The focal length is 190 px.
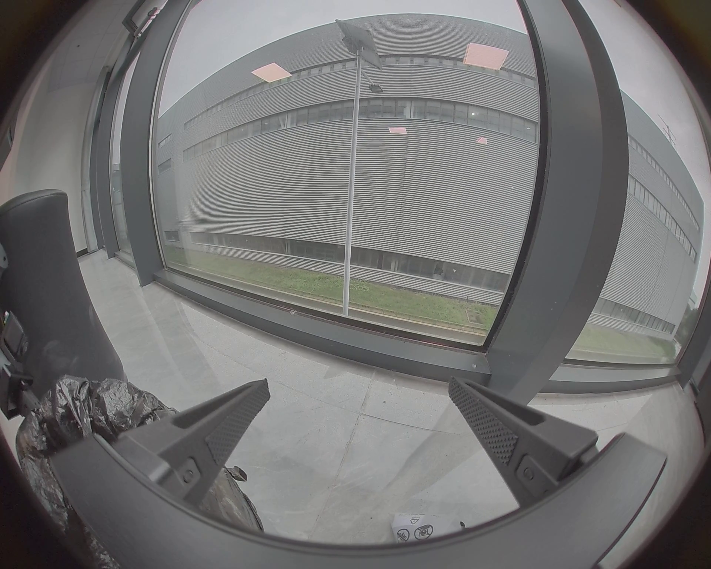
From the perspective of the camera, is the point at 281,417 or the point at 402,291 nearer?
the point at 281,417

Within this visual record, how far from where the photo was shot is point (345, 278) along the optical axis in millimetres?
450

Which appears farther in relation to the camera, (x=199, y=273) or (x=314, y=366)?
(x=199, y=273)

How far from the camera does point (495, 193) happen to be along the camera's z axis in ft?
0.921

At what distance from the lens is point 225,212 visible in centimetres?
49.7

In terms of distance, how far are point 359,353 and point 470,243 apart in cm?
32.0

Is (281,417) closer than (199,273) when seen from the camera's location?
Yes

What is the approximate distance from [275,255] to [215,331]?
28.4 cm

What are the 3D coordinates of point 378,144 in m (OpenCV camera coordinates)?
(0.047, -0.272, 0.317)

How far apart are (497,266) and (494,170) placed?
18.2 centimetres

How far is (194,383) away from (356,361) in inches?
14.49

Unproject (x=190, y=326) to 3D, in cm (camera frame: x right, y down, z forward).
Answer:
(-50.6, 12.5, 47.4)

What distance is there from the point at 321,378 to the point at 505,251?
1.470ft

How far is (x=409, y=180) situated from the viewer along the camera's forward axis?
32.7 centimetres

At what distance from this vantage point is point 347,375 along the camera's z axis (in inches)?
15.24

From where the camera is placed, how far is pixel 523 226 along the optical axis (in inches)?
10.96

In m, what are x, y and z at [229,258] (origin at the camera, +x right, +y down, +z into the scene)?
(-0.410, -0.090, 0.560)

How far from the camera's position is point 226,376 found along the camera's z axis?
13.78 inches

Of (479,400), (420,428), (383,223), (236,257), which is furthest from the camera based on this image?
(236,257)

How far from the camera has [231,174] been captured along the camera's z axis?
1.450 ft

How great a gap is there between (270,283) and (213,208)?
0.324m

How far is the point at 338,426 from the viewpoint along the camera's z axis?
28.5cm

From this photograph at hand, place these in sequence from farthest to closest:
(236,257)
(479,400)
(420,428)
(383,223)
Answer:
(236,257) → (383,223) → (420,428) → (479,400)
